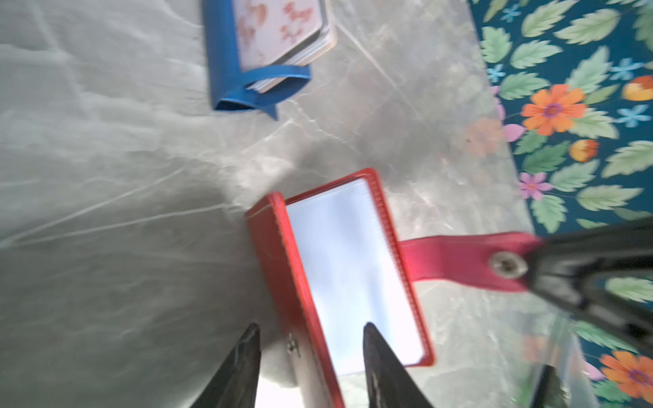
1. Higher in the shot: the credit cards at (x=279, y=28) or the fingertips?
The credit cards at (x=279, y=28)
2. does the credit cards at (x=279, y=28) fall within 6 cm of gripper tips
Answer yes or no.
No
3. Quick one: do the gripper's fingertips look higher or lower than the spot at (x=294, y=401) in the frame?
Higher
